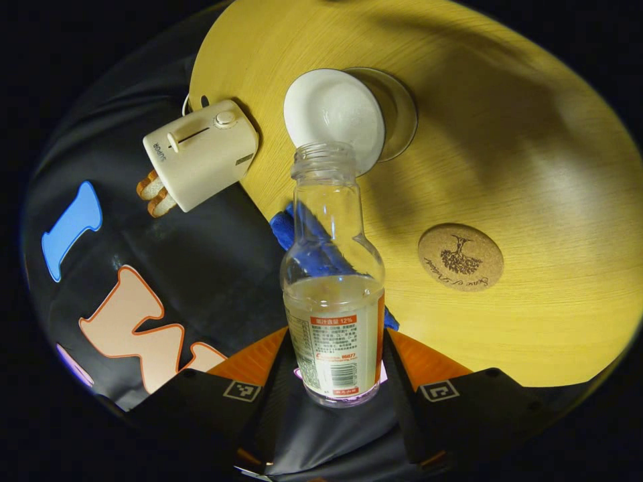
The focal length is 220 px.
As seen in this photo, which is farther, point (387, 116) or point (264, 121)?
point (264, 121)

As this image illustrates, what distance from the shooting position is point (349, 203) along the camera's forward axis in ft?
0.34

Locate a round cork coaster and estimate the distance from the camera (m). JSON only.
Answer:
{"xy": [460, 257], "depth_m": 0.181}

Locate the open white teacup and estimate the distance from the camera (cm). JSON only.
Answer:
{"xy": [333, 117], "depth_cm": 14.9}

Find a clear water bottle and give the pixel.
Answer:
[333, 281]

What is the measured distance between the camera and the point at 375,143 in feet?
0.42

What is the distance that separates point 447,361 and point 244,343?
0.47 m

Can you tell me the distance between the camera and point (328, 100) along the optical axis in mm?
137

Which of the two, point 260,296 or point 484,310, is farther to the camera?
point 260,296

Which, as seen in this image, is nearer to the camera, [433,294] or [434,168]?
[434,168]

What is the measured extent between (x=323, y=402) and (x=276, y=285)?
0.42m

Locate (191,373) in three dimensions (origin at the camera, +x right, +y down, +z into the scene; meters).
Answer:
(-0.062, 0.067, 0.066)

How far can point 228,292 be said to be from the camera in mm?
447

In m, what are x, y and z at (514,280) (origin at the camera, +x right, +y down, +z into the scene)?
(0.189, 0.044, 0.144)

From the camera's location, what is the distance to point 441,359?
82 millimetres

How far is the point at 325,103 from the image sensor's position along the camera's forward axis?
0.460 feet

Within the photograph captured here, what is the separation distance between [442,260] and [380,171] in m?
0.13

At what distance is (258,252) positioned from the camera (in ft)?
1.66

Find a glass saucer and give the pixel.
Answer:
[396,114]

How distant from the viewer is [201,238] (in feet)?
1.46

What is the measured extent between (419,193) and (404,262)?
4.68 inches
